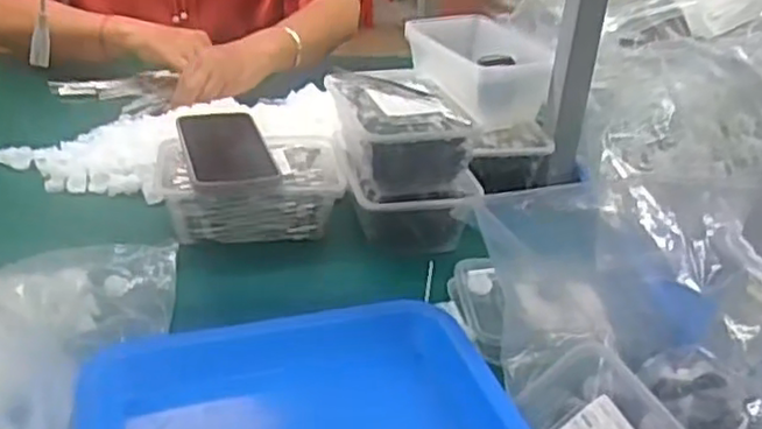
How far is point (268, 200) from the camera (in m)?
0.72
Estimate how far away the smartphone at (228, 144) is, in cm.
73.4
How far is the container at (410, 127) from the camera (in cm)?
74.2
